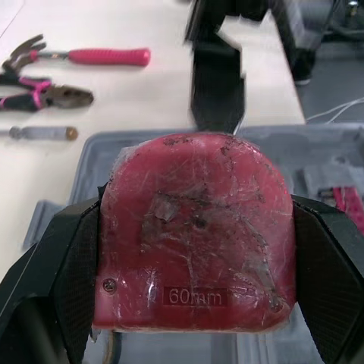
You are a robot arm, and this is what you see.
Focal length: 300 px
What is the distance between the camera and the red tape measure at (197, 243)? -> I'd say 8.3 cm.
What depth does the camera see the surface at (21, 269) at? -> The camera is 6.1 cm from the surface at (21, 269).
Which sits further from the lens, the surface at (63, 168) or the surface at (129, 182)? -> Farther: the surface at (63, 168)
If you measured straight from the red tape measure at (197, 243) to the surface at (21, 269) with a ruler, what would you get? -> Straight line: 4.4 cm.
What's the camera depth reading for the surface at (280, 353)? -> Around 16.4 cm.
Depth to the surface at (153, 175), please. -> The surface at (153, 175) sits about 8.7 cm away.
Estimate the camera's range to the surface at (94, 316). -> Estimated at 8.2 cm.
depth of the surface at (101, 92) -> About 33.6 cm.
